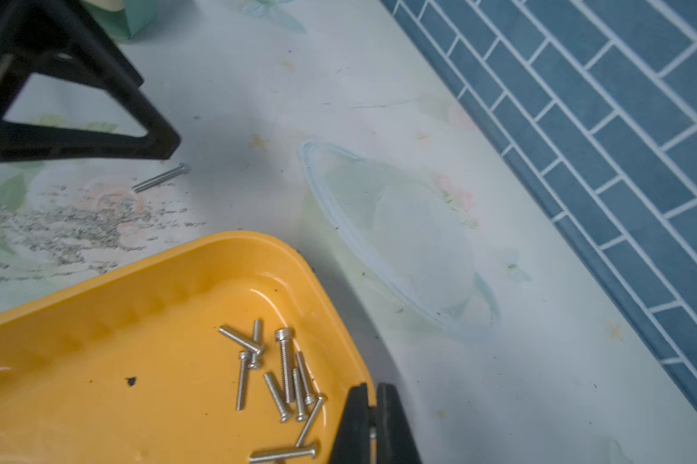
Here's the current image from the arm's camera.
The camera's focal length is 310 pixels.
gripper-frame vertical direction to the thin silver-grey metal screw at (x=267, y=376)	down
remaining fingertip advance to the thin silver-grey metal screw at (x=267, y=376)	9 centimeters
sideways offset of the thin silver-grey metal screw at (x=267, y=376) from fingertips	7 centimeters to the left
